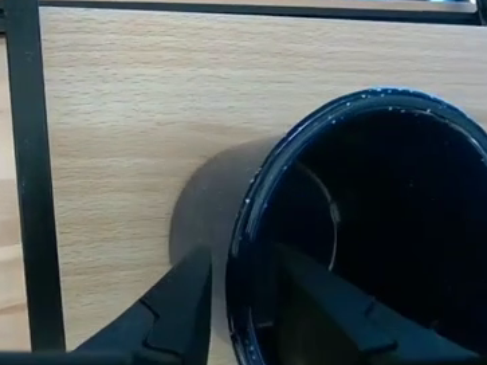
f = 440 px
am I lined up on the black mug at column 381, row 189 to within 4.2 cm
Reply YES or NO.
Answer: NO
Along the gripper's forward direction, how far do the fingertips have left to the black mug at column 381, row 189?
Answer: The black mug at column 381, row 189 is 5.9 cm ahead.
